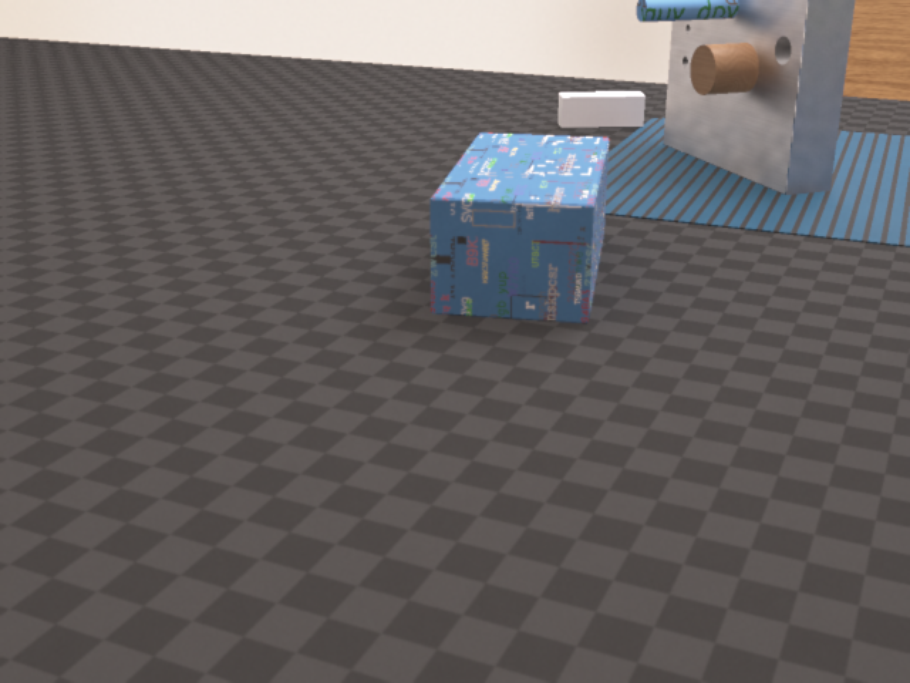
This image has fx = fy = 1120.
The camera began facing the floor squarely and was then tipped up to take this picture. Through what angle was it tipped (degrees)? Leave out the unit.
68
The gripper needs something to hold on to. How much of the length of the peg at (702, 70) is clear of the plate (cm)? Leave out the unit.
2.8
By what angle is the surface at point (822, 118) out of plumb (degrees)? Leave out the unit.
0
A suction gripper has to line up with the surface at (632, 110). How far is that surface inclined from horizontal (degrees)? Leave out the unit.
90
